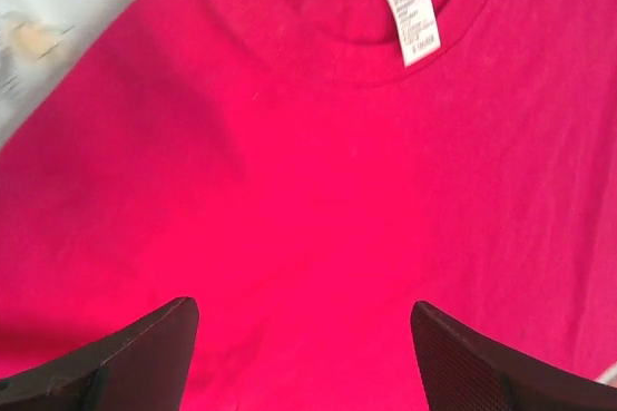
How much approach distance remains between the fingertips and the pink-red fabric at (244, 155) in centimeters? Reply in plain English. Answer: 9.8 centimeters.
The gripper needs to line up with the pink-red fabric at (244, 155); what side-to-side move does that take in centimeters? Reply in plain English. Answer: 2.9 centimeters left, more or less.
